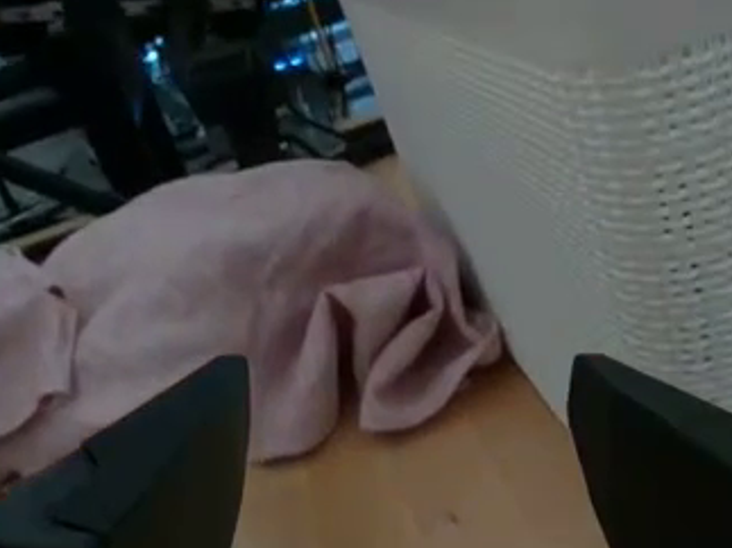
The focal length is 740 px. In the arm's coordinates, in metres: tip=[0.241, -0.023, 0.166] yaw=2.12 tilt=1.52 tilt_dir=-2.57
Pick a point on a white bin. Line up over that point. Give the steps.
White bin: at (719, 105)
Where the gripper would land: below the picture
Offset right in the picture ≈ 0.080 m
Offset up in the picture ≈ 0.073 m
Picture right, in the arm's axes = (cos(yaw), sin(yaw)) = (cos(2.12), sin(2.12)) = (-0.522, 0.853)
Picture up, in the arm's axes = (-sin(yaw), cos(yaw)) = (-0.853, -0.522)
Move = offset right × picture right + offset up × picture up = 0.080 × (-0.522, 0.853) + 0.073 × (-0.853, -0.522) = (-0.104, 0.030) m
Target = tip + move = (0.241, -0.023) + (-0.104, 0.030) = (0.137, 0.007) m
Distance to move = √((-0.104)² + 0.030²) = 0.108 m
Lined up to begin with (within 0.02 m)? 0.108 ≥ 0.02, so no
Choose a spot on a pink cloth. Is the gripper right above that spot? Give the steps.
Pink cloth: at (270, 263)
Where the gripper would land: below the picture
Offset right in the picture ≈ -0.077 m
Offset up in the picture ≈ 0.273 m
Picture right, in the arm's axes = (cos(yaw), sin(yaw)) = (cos(2.12), sin(2.12)) = (-0.522, 0.853)
Picture up, in the arm's axes = (-sin(yaw), cos(yaw)) = (-0.853, -0.522)
Move = offset right × picture right + offset up × picture up = -0.077 × (-0.522, 0.853) + 0.273 × (-0.853, -0.522) = (-0.193, -0.208) m
Target = tip + move = (0.241, -0.023) + (-0.193, -0.208) = (0.048, -0.231) m
Distance to move = √((-0.193)² + (-0.208)²) = 0.284 m
Lined up (within 0.02 m)? 0.284 ≥ 0.02, so no
